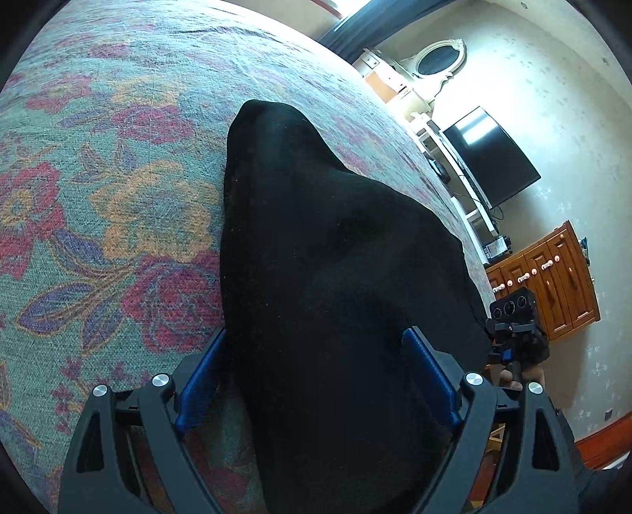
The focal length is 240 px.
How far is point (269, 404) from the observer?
0.328 feet

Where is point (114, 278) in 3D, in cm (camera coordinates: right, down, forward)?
(-9.4, 0.6, 8.5)

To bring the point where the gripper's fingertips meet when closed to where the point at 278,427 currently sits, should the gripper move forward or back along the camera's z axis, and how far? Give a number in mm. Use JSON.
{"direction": "back", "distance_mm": 33}

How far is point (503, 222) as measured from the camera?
5.431 feet

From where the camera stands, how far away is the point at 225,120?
0.605 feet

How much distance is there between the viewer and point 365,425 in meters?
0.117

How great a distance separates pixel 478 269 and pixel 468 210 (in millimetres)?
1265

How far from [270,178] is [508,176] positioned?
2023 mm

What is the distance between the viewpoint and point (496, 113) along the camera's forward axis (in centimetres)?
149.3

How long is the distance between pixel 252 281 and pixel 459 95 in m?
2.874

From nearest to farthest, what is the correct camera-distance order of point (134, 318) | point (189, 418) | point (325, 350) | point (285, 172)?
point (189, 418) → point (134, 318) → point (325, 350) → point (285, 172)

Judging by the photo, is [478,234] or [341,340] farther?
[478,234]

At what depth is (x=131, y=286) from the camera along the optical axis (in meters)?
0.090

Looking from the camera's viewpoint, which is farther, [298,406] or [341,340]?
[341,340]

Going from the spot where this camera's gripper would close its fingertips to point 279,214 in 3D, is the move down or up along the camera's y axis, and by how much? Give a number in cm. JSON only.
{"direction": "up", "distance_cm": 6.5}

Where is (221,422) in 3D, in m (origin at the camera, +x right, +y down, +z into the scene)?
(-0.044, 0.071, 0.089)

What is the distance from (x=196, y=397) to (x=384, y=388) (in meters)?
0.111

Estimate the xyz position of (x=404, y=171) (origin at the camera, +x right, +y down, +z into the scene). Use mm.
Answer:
(201, -213, 500)

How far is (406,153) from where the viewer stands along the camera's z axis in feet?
1.989

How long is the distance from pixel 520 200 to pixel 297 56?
6.912ft

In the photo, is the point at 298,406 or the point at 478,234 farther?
the point at 478,234

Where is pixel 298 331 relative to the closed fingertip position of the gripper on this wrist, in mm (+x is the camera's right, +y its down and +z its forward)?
(-8, -2, -11)

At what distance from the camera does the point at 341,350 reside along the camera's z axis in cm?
13.0

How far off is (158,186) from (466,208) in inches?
80.54

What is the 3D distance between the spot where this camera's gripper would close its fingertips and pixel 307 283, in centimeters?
2.6

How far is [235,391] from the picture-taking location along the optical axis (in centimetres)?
10.1

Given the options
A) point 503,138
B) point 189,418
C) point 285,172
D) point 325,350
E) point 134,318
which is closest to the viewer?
point 189,418
